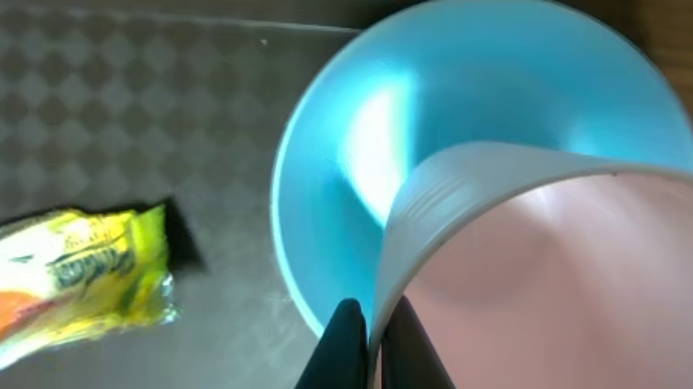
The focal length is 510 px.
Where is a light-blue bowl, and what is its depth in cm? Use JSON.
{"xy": [486, 65], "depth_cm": 17.6}
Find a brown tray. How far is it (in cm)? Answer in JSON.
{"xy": [86, 87], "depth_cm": 19.9}
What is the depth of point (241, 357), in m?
0.205
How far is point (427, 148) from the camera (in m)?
0.186
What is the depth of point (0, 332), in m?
0.204
